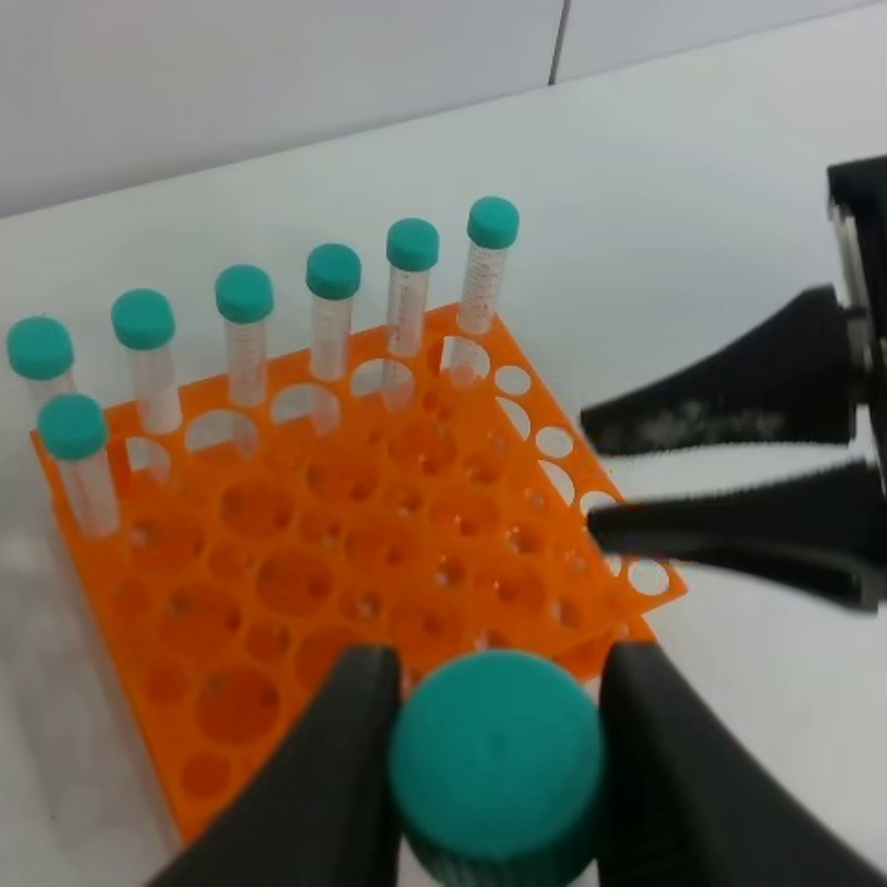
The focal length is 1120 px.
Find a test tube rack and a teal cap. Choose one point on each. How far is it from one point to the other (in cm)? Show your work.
Test tube rack: pixel (418, 527), depth ≈ 45.0 cm
Teal cap: pixel (496, 756), depth ≈ 10.1 cm
Gap in the image plane ≈ 2.2 cm
Depth gap = 45.0 − 10.1 = 34.9 cm
Total distance = √(gap in the image plane² + depth gap²) = √(2.2² + 34.9²) = 35.0 cm
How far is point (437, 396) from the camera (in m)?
0.492
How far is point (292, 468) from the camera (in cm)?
46.0
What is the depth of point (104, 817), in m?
0.401
